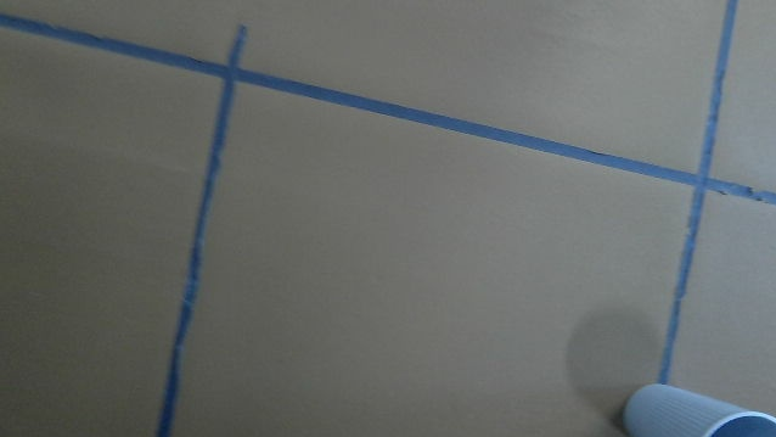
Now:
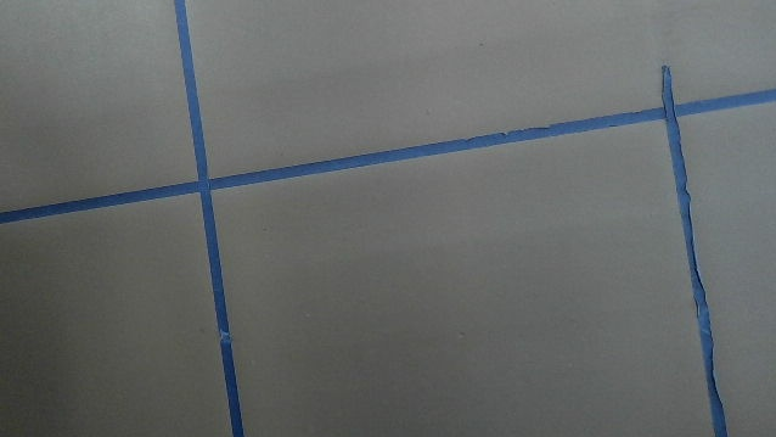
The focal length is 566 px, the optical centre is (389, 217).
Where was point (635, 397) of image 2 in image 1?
[93, 347]
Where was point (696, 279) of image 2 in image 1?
[195, 248]
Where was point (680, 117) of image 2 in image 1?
[238, 82]
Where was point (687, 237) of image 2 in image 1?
[202, 204]
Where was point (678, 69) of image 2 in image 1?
[253, 34]
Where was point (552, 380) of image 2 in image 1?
[11, 305]
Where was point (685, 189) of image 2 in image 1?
[216, 155]
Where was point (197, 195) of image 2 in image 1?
out of view
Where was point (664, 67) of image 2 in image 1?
[241, 26]
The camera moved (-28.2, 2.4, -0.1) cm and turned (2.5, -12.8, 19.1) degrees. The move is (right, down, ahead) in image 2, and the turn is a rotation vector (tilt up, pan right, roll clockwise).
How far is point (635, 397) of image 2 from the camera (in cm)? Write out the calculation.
Same point in image 1: (93, 347)
Lens distortion: small
Without the rotation = (93, 347) rotated by (-2.5, 12.8, -19.1) degrees = (292, 427)
Shift in x = 292 - 635 = -343 px
Pixels from centre = 292 - 389 = -97 px
Depth = (focal length × move right - pixels from centre × move ahead) / shift = (566 × (-28.2) - (-97) × (-0.1)) / (-343) = (-15961.2 - 9.7) / (-343) = -15970.9 / (-343) = 46.6 cm
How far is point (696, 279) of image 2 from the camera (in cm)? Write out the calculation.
Same point in image 1: (195, 248)
Lens distortion: small
Without the rotation = (195, 248) rotated by (-2.5, 12.8, -19.1) degrees = (349, 309)
Shift in x = 349 - 696 = -347 px
Pixels from centre = 349 - 389 = -40 px
Depth = (focal length × move right - pixels from centre × move ahead) / shift = (566 × (-28.2) - (-40) × (-0.1)) / (-347) = (-15961.2 - 4) / (-347) = -15965.2 / (-347) = 46.0 cm
